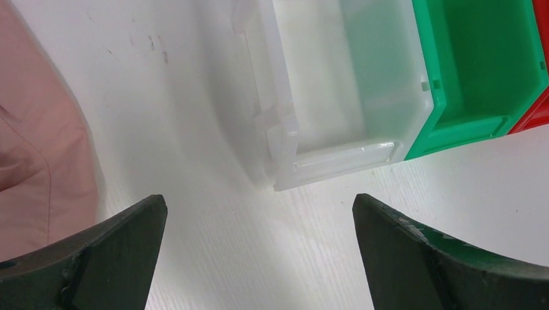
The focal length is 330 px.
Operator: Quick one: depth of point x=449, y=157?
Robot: 13.7 inches
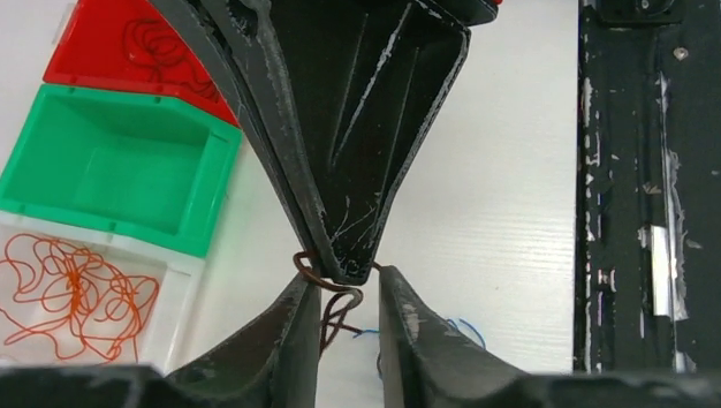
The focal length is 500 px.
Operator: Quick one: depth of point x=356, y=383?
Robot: 15.5 inches
